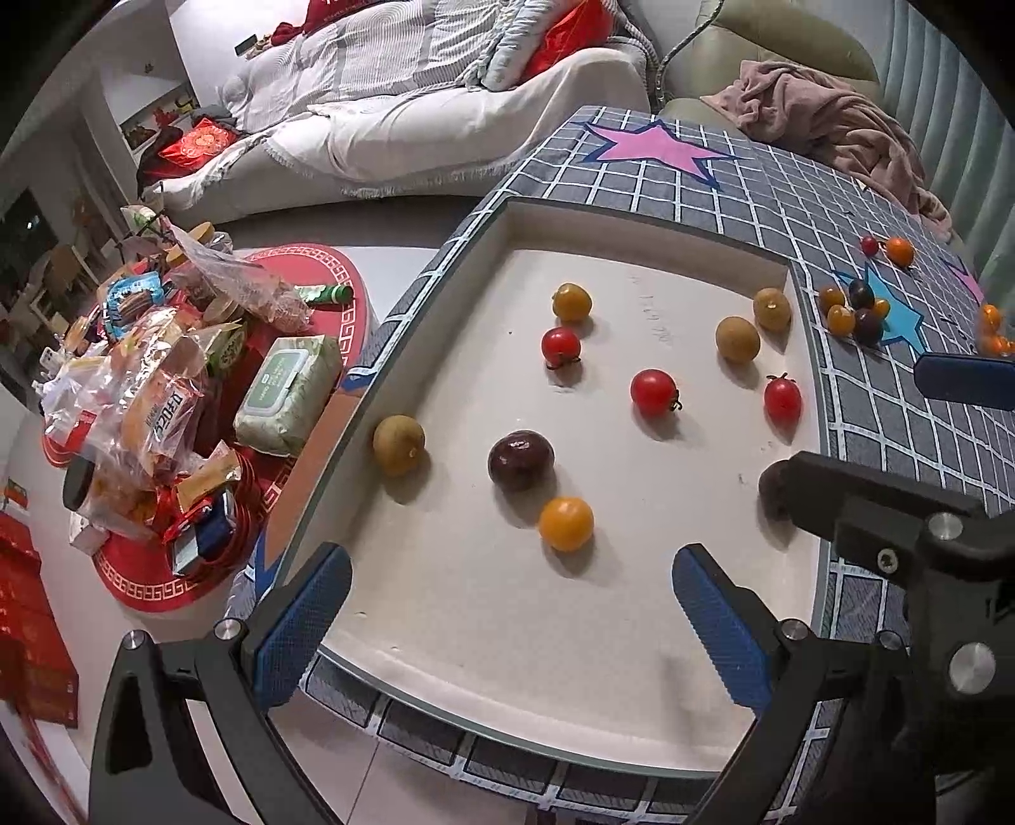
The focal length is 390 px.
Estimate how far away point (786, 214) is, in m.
0.28
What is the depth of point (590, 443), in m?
0.18
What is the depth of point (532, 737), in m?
0.11
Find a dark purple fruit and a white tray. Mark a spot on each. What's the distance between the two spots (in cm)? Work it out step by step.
Dark purple fruit: pixel (519, 459), depth: about 15.4 cm
White tray: pixel (576, 657), depth: about 13.5 cm
Gap across the image: about 8.1 cm
Depth gap = 15.4 - 13.5 = 1.9 cm
Distance = sqrt(gap across the image^2 + depth gap^2) = sqrt(8.1^2 + 1.9^2) = 8.3 cm
